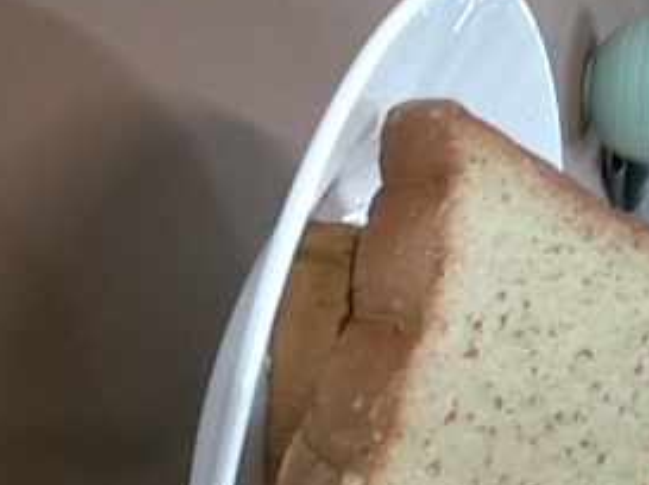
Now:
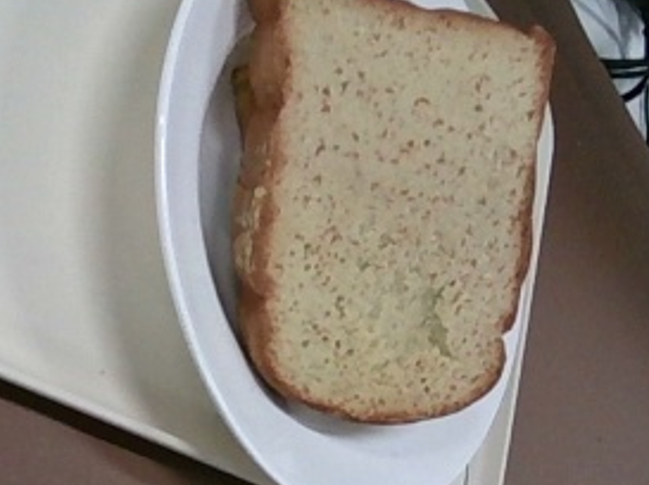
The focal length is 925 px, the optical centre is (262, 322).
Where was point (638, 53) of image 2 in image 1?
out of view
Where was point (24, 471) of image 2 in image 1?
out of view
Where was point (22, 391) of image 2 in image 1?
out of view
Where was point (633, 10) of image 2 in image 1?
out of view
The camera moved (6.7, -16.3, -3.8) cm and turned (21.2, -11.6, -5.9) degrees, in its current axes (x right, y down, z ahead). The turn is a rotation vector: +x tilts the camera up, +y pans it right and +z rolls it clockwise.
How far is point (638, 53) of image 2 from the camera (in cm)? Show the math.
Same point in image 1: out of view, so can't triangulate
Estimated depth ~ 66.1 cm
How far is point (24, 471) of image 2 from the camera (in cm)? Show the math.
Same point in image 1: out of view, so can't triangulate
Estimated depth ~ 25.8 cm
